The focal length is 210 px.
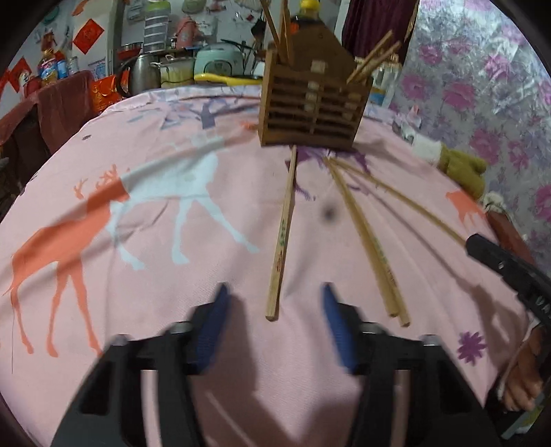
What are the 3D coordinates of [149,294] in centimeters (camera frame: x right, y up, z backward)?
(-8.2, -3.9, -11.5)

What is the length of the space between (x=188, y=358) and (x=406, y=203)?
0.885 ft

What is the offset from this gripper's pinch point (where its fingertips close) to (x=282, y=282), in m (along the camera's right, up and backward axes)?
(0.004, 0.003, -0.008)

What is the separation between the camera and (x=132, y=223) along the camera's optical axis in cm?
15.0

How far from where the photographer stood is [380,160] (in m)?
0.301

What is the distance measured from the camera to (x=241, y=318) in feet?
0.385

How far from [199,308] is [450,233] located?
291 mm

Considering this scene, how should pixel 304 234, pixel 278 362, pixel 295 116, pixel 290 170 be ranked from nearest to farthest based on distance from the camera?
pixel 278 362 → pixel 304 234 → pixel 290 170 → pixel 295 116

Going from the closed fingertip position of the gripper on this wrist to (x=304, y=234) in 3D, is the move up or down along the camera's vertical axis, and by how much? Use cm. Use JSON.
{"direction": "up", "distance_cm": 3.4}

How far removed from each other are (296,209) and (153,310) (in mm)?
142

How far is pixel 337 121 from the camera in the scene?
267 mm

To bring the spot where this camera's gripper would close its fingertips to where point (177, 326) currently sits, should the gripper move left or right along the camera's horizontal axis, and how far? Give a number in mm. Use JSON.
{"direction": "left", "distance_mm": 42}

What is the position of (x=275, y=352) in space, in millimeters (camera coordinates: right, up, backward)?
(-1, -67, -106)

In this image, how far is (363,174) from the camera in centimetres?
25.4

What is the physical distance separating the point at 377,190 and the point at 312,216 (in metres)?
0.111

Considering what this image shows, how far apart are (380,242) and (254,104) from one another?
408 mm

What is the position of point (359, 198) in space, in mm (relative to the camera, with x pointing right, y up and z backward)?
(91, 39, -219)

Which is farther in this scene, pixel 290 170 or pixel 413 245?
pixel 290 170

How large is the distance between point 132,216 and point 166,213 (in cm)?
3.3

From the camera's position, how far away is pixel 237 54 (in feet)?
2.078

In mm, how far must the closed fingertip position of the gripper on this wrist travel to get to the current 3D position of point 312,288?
26

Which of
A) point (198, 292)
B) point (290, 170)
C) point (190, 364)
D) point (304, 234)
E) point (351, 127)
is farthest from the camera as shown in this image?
point (351, 127)

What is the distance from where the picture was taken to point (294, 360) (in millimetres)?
104

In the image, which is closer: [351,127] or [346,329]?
[346,329]

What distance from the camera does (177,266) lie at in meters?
0.134

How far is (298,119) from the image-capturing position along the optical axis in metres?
0.259

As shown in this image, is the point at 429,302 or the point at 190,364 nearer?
the point at 190,364
